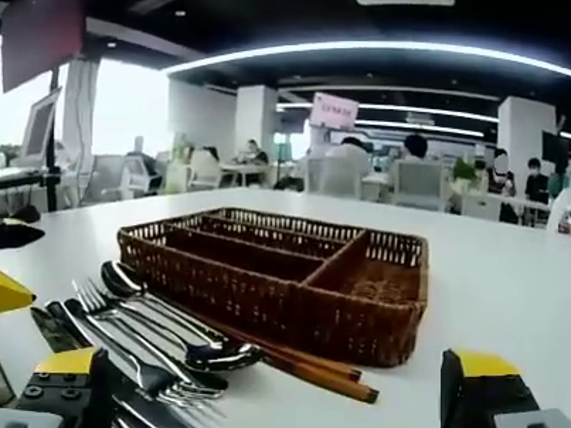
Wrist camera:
measured depth of pixel x=108, y=108: 3875 mm
closest between pixel x=227, y=393 and pixel x=160, y=286: pixel x=227, y=393
depth at pixel x=503, y=184: 2756 mm
pixel x=430, y=214 camera range: 979 mm
